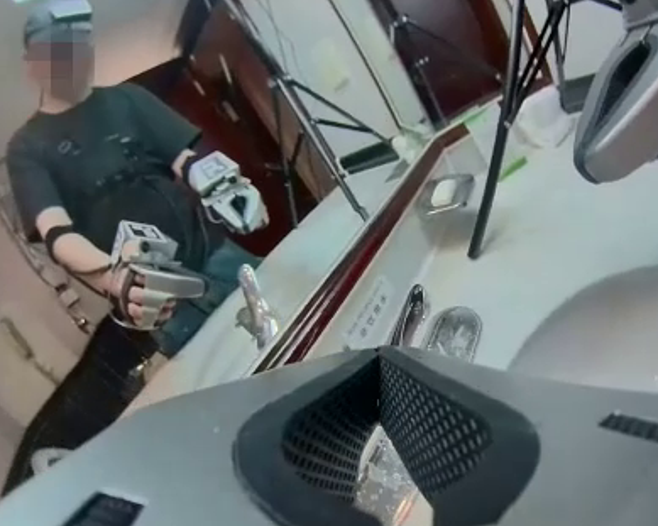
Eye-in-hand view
(1) Depth to the point at (601,342), please. (in cm) Return JSON.
Solution: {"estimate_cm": 16.2}
(2) Is the point at (163,178) nearer than 140 centimeters to the camera or not? Return JSON.
Solution: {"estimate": true}
(3) how far away is the point at (256,296) from the camera in this shot
(in cm) Return JSON.
Solution: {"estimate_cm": 35.9}
(4) Tell me how far into the scene the point at (553,102) sits, measured from the camera. (in cm) Return JSON.
Solution: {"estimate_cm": 37.1}
(5) How far into the scene is the point at (511,173), counting from the camera (cm)? Return JSON.
Solution: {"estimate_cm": 41.9}
(6) how far away is the point at (256,296) from the point at (553,102)
(in cm) Return JSON.
Solution: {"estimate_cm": 73.5}
